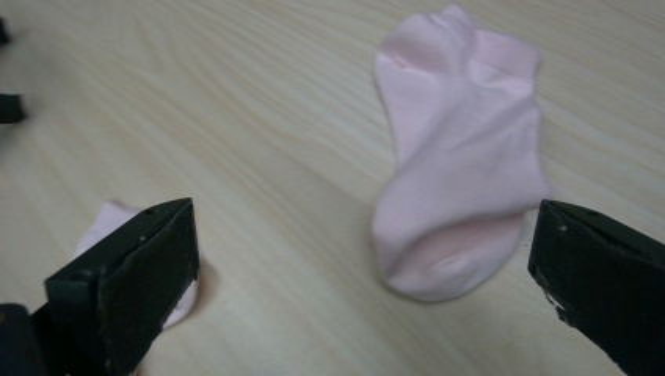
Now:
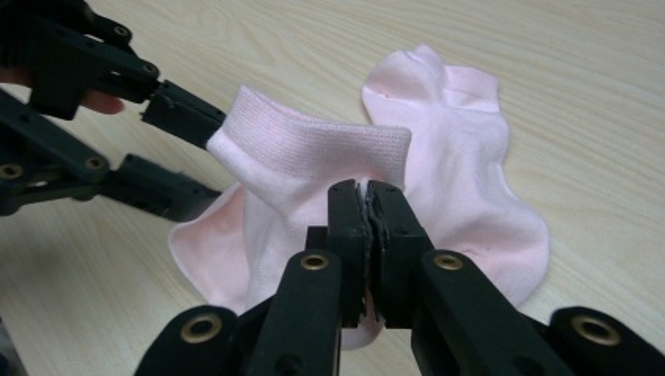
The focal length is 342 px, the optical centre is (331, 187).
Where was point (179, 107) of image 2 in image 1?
moved
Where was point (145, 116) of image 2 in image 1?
moved
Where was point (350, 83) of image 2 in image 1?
[234, 96]
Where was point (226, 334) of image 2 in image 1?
on the gripper
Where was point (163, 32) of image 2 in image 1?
[59, 29]
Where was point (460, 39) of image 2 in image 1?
[359, 33]
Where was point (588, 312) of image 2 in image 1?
on the gripper
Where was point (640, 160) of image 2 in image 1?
[518, 198]
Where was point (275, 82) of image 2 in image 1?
[160, 94]
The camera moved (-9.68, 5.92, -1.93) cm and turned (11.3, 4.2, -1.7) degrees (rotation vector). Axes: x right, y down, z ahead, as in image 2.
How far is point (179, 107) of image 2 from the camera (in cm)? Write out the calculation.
In image 1: it moved, so can't triangulate
Depth by eye ≈ 16.3 cm
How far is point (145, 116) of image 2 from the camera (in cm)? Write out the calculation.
In image 1: it moved, so can't triangulate
Depth by eye ≈ 16.7 cm
